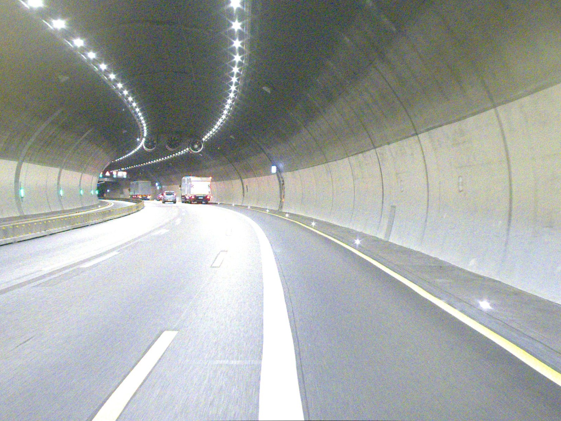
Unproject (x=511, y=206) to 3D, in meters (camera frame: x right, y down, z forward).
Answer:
(4.16, -0.07, 21.57)

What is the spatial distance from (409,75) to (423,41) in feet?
13.8

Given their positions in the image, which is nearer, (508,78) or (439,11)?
(508,78)

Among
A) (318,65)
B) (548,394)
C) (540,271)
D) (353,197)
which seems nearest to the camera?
(548,394)

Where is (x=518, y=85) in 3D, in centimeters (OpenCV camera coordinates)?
(376, -197, 1897)

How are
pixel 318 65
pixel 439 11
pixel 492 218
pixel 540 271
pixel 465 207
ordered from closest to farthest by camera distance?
pixel 540 271 → pixel 439 11 → pixel 492 218 → pixel 465 207 → pixel 318 65

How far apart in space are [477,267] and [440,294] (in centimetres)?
509

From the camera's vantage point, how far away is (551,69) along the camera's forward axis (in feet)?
54.7

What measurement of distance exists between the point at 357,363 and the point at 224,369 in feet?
4.02

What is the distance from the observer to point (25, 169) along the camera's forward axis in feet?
214

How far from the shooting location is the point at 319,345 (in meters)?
12.3

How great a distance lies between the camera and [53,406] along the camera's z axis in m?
8.58

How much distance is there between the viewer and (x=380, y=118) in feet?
124

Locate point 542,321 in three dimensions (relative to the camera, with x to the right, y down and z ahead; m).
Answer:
(3.17, 1.33, 14.47)

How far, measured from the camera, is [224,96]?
262ft

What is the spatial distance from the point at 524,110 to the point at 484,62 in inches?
64.0

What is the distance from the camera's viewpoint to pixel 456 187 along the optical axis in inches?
1090

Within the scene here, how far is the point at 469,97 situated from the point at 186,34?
28.8 m

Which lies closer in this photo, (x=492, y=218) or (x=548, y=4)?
(x=548, y=4)

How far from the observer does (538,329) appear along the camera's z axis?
13436mm

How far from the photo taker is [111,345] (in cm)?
1211

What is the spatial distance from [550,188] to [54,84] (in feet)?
135

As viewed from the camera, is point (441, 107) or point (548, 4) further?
point (441, 107)
